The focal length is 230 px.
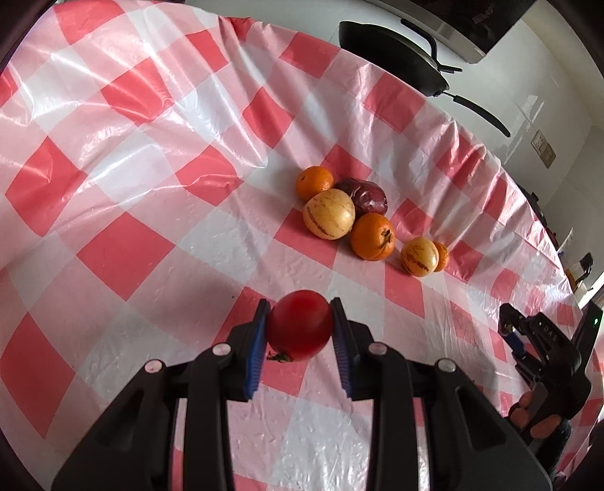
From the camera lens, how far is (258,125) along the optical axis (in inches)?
8.93

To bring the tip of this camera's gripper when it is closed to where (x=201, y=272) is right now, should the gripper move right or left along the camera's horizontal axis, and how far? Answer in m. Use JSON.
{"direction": "left", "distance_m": 0.065}

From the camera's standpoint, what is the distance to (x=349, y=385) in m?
0.067

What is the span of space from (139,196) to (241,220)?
91mm

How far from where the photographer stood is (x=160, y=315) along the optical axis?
11.0 cm

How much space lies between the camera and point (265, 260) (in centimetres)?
17.2

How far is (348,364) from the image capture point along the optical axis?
0.073 metres

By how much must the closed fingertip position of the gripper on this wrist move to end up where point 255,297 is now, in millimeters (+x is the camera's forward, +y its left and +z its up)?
(16, 29, 3)

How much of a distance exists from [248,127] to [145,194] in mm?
128

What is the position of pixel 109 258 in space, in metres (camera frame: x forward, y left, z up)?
(0.112, 0.125, -0.007)

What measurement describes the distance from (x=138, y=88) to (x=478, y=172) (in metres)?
0.363

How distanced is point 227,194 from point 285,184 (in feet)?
0.232

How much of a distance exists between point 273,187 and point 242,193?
0.039 meters

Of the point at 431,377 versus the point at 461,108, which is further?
the point at 461,108

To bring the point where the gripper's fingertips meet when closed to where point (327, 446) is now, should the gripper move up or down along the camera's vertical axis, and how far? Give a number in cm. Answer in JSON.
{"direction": "down", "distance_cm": 7.6}

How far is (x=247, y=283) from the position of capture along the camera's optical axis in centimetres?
15.1

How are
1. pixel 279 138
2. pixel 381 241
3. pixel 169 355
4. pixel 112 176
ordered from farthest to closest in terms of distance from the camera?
pixel 279 138
pixel 381 241
pixel 112 176
pixel 169 355

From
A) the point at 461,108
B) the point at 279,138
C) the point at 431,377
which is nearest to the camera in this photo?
the point at 431,377

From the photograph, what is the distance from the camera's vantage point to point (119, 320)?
0.095 metres

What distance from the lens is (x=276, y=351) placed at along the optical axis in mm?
101

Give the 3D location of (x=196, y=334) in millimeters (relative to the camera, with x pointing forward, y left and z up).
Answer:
(113, 58, -48)

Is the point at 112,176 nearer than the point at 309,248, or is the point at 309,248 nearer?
the point at 112,176

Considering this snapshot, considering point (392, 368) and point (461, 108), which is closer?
point (392, 368)

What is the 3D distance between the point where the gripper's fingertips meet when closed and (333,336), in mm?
29

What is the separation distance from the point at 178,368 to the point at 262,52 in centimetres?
29.7

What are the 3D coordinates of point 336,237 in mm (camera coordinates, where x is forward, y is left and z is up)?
(203, -31, 10)

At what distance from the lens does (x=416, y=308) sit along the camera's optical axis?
0.683 ft
